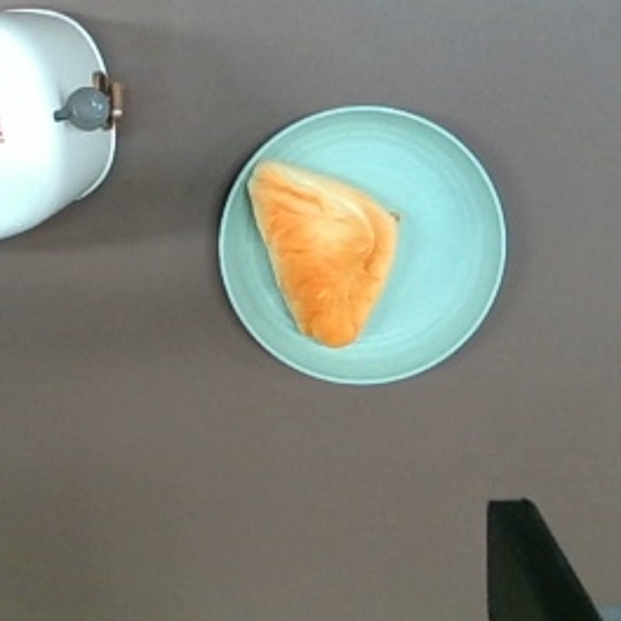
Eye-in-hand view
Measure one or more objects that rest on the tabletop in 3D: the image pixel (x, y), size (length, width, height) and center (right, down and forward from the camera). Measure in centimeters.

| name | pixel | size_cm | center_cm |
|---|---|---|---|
| light green plate | [452, 241] | [19.7, 19.6, 1.8] | [3.7, -4.6, 65.1] |

